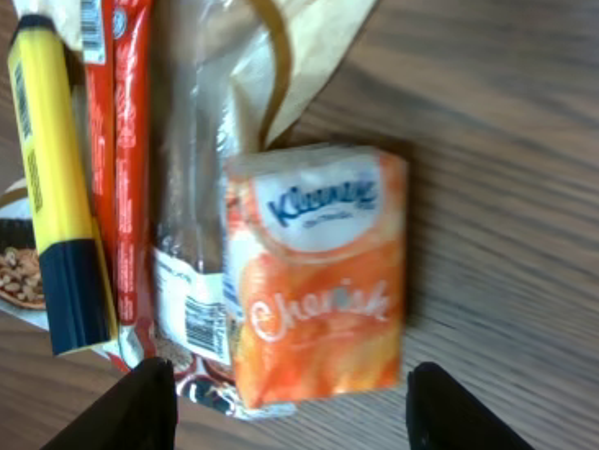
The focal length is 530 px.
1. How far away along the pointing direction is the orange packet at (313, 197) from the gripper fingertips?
Looks like 5.8 centimetres.
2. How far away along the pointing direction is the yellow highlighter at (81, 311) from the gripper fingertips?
Looks like 6.0 centimetres.
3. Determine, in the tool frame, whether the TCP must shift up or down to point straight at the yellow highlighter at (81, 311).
Move the gripper down.
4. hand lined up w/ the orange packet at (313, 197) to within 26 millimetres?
yes
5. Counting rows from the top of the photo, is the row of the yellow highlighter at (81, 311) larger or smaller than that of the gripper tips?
The row number is smaller for the yellow highlighter at (81, 311).
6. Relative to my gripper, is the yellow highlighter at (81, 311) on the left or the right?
Left!
